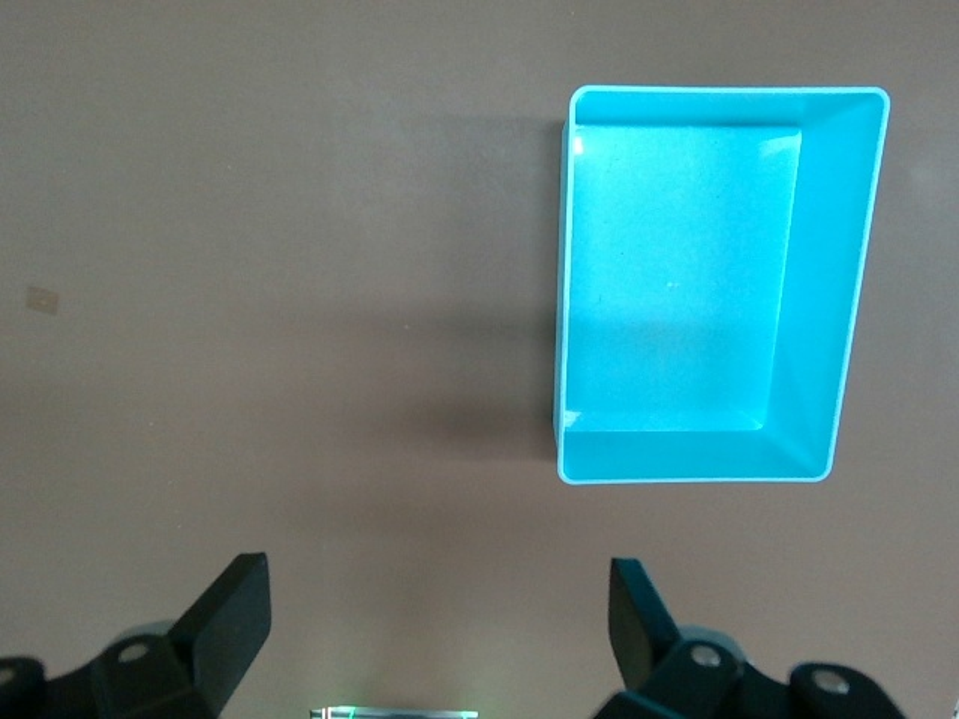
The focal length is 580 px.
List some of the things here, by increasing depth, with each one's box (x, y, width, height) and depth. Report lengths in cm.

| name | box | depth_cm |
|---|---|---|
| small brown square | [25, 286, 33, 30] | 55.8 |
| blue plastic bin | [554, 87, 335, 397] | 55.8 |

